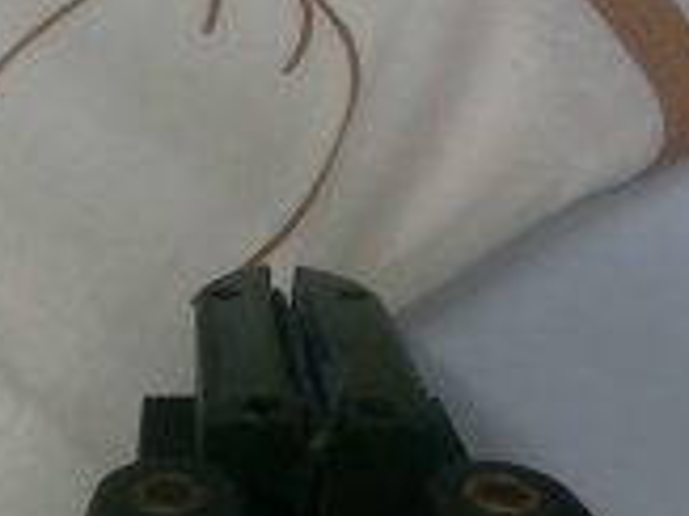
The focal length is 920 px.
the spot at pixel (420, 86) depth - 14 centimeters
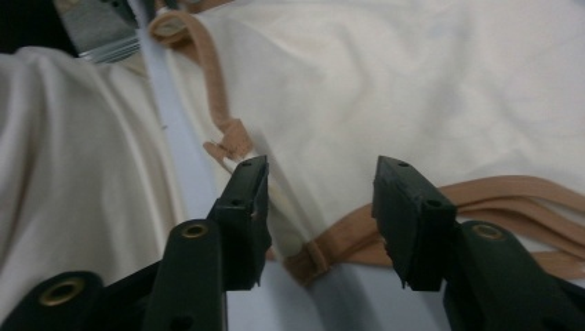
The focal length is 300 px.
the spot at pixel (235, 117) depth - 16 centimeters
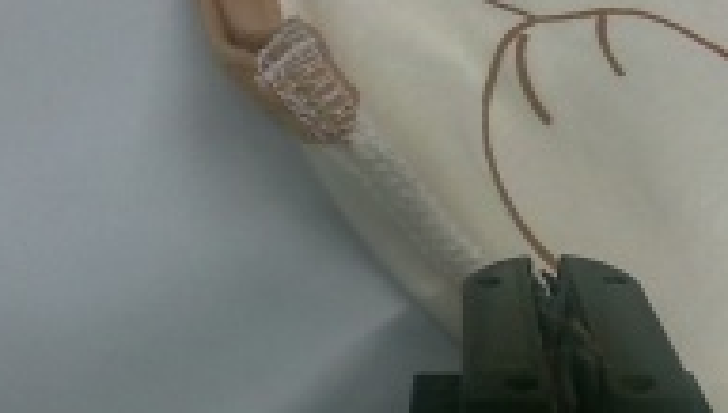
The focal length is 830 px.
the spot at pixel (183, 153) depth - 13 centimeters
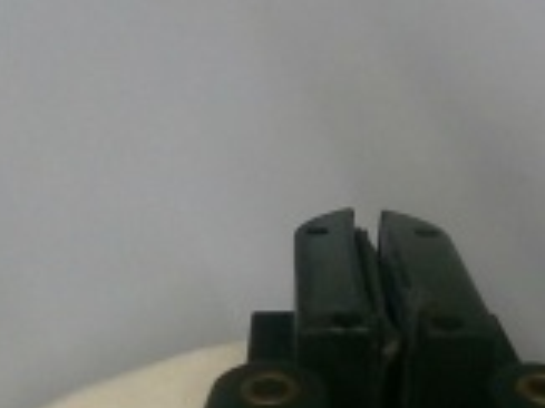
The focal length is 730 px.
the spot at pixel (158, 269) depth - 17 centimeters
